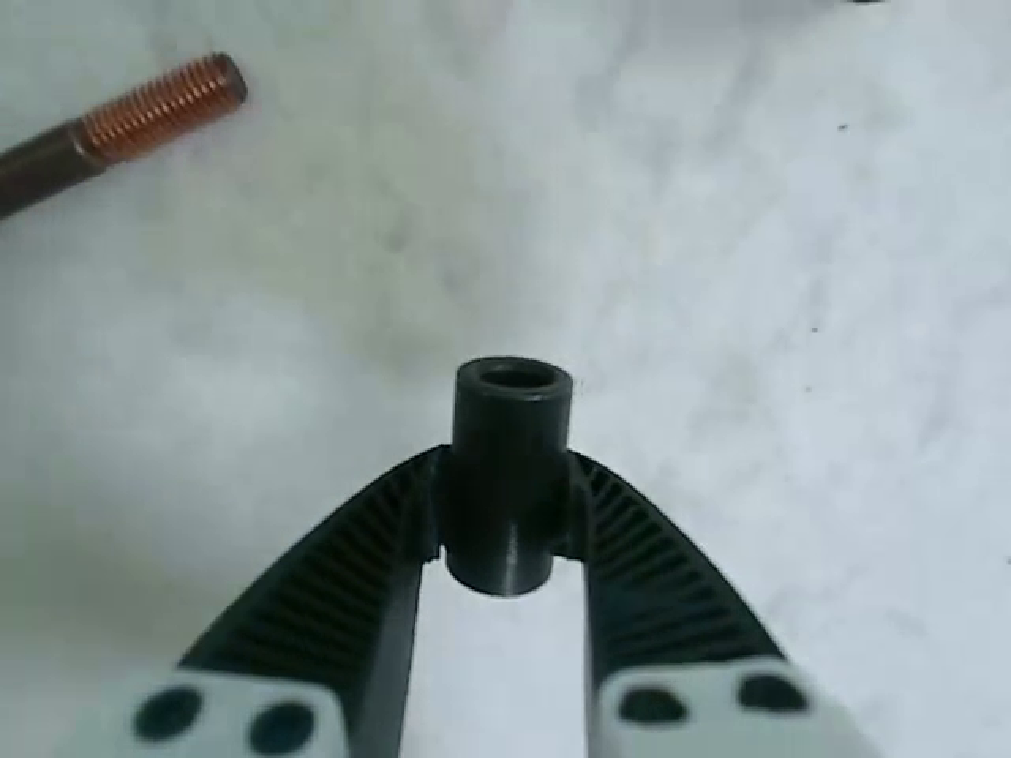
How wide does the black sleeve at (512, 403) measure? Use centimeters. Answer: 2.1 cm
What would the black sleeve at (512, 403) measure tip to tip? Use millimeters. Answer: 41 mm
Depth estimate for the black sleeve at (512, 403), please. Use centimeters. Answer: 11.1 cm
